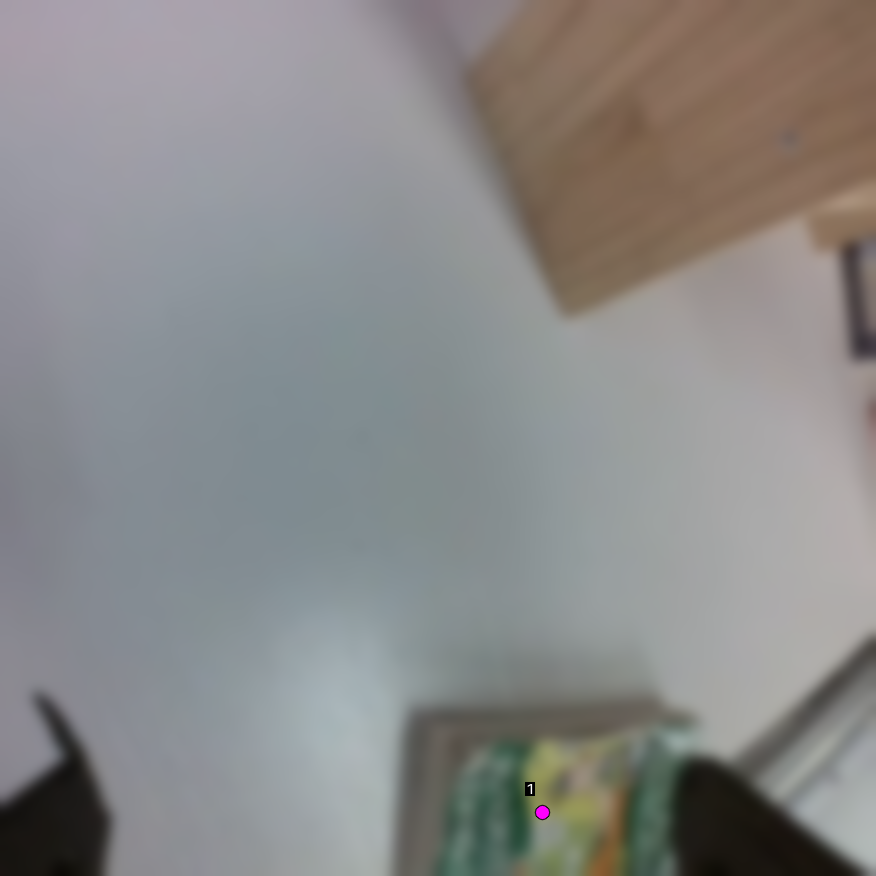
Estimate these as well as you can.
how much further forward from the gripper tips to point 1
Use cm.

17.7

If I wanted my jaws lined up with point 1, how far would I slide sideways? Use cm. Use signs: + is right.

8.9

